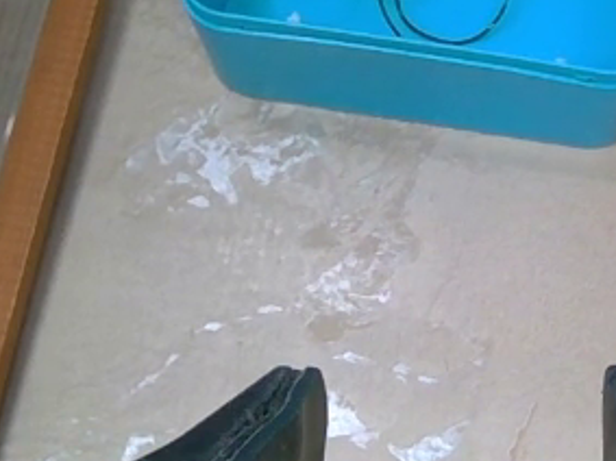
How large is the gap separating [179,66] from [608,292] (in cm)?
20.5

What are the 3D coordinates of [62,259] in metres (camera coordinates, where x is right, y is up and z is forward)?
(-0.093, -0.011, 0.396)

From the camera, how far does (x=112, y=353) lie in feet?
1.245

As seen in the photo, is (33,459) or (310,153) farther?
(310,153)

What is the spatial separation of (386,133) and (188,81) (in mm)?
88

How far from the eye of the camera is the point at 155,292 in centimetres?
38.6

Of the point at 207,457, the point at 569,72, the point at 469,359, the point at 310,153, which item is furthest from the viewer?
the point at 310,153

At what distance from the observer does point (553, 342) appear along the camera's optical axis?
35.3 cm

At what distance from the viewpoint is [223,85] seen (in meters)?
0.413

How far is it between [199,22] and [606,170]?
0.170m

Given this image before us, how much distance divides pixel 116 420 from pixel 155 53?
6.19 inches

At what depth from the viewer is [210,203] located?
0.395 m

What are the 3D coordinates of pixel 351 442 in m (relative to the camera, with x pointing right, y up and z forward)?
(0.017, -0.079, 0.353)

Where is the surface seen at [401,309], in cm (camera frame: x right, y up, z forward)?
(3.8, -3.1, 36.8)

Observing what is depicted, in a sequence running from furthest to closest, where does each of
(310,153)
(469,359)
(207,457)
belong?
(310,153) > (469,359) > (207,457)

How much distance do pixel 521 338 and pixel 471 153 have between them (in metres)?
0.081

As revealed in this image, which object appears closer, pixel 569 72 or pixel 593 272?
pixel 569 72

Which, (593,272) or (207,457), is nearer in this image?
(207,457)

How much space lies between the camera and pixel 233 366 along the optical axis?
0.371 meters

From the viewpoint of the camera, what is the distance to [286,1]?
1.381ft

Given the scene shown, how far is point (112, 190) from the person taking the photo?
0.404m

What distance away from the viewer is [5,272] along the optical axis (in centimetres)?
37.9

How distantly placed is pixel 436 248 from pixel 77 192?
14.7 cm
